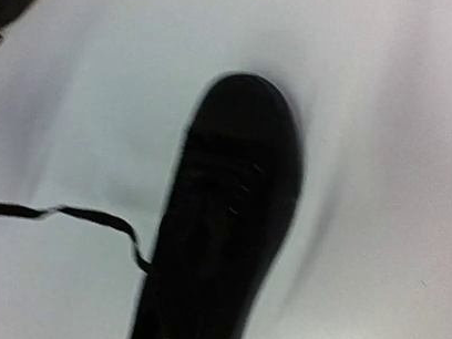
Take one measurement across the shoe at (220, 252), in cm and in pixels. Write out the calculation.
Physical size: about 7.8 cm
Edge pixels: (159, 235), (268, 267)
Size in pixels = sqrt((268 - 159)^2 + (267 - 235)^2) = 114 px
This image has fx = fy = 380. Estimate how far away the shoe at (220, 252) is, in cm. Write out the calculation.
Depth = focal length * physical size / size in pixels = 380 * 7.8 / 114 = 26.0 cm
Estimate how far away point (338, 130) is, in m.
0.266
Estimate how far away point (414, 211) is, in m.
0.228
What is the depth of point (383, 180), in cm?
24.3
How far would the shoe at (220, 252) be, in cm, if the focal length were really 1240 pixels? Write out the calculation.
Depth = focal length * physical size / size in pixels = 1240 * 7.8 / 114 = 84.8 cm
